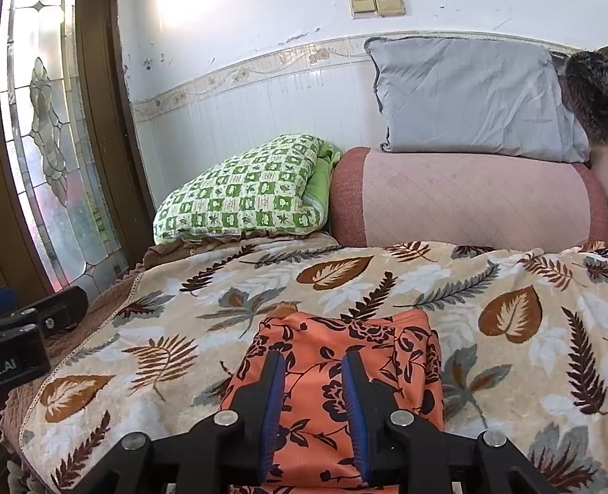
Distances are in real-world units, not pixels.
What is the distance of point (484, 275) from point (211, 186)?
2.315ft

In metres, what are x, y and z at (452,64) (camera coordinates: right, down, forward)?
(0.410, -0.528, 0.686)

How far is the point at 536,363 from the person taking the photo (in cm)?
31.3

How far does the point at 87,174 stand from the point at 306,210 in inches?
34.66

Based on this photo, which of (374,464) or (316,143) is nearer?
(374,464)

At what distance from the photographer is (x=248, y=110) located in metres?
1.053

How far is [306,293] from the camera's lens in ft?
1.882

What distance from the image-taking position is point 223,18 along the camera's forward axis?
0.916 m

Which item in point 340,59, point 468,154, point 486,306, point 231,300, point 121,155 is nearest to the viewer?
point 486,306

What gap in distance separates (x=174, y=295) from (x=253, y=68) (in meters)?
0.838

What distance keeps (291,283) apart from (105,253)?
87.0 cm

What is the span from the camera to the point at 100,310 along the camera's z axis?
0.605 metres

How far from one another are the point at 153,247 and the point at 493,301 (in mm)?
779

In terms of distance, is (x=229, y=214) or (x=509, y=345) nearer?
(x=509, y=345)

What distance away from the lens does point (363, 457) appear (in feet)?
0.206

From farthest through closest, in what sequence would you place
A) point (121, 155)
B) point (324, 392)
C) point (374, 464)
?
point (121, 155) > point (324, 392) > point (374, 464)

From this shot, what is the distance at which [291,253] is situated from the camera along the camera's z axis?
724mm

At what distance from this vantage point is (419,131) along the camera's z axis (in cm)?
76.7

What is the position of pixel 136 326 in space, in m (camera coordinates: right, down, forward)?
(-0.335, 0.152, 0.535)

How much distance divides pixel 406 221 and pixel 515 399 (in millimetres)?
508

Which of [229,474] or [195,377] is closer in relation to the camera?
[229,474]

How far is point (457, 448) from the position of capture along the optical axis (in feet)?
0.194

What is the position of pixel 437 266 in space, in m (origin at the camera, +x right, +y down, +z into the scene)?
(0.273, 0.036, 0.591)
